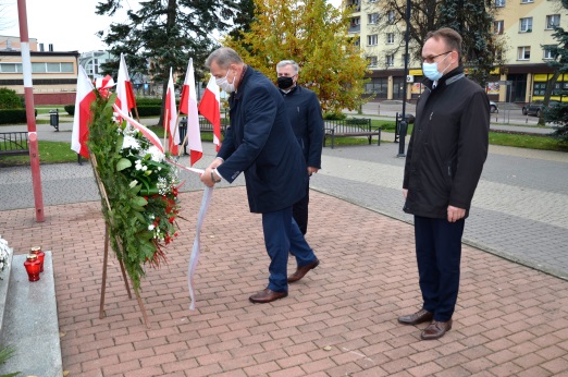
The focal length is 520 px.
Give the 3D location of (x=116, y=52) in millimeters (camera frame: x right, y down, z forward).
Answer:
(-7663, -6215, 23343)

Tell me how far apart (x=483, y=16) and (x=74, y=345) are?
2879cm

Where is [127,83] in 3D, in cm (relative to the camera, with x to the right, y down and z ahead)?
(-147, -99, 479)

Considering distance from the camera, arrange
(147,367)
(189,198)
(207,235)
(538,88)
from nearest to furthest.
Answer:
(147,367) → (207,235) → (189,198) → (538,88)

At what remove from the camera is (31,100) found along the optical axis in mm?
7037

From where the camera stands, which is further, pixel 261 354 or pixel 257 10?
pixel 257 10

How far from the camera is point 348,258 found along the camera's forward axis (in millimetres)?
5763

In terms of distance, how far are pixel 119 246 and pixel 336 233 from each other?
3.51 meters

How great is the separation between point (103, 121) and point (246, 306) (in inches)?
76.9

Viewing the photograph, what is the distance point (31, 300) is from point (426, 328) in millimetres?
3209

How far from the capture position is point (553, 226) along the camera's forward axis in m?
7.43

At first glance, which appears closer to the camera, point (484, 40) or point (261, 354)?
point (261, 354)

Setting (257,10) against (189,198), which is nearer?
(189,198)

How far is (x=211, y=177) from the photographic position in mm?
3887

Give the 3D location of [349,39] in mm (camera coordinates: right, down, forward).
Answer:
(2300, -5213, 18241)

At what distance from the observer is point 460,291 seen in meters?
4.87

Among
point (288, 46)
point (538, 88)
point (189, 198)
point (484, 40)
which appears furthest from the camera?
point (538, 88)

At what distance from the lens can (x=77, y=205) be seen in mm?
8541

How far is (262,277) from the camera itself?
5.17 metres

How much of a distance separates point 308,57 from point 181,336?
14407mm

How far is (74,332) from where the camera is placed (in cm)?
392

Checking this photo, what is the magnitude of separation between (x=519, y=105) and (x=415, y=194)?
5072cm

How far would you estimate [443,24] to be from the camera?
27488 mm
